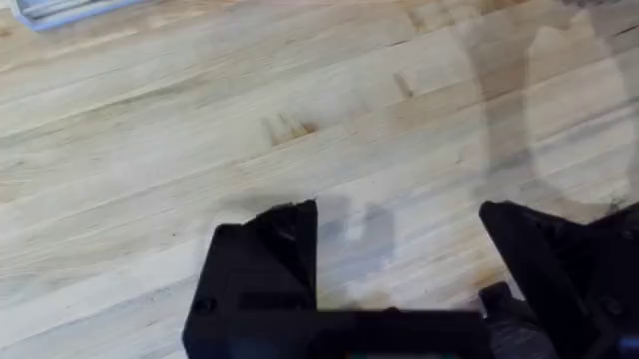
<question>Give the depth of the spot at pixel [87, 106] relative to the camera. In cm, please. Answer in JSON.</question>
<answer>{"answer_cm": 52.7}</answer>
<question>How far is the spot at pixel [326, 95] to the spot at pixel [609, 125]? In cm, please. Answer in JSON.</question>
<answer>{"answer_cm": 47.7}</answer>
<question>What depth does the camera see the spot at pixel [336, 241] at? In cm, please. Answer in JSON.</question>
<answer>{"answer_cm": 54.4}</answer>
